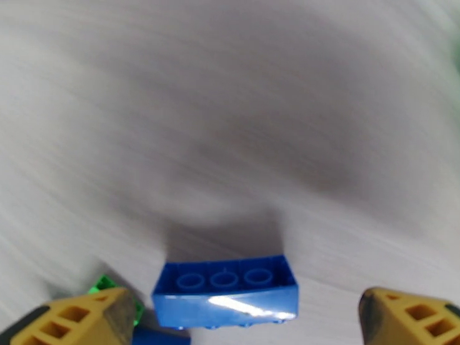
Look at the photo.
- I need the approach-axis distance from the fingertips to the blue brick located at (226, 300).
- about 0.008 m
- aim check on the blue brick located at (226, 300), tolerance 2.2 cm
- yes
